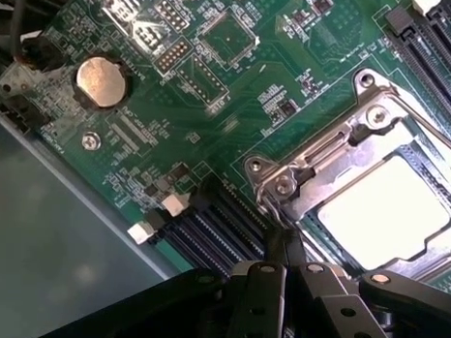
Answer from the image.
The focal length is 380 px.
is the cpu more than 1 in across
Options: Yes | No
Yes
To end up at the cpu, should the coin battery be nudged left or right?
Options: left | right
right
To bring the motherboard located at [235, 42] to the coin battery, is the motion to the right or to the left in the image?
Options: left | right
left
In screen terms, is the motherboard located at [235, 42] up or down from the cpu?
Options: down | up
up
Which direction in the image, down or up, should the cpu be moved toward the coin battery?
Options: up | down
up
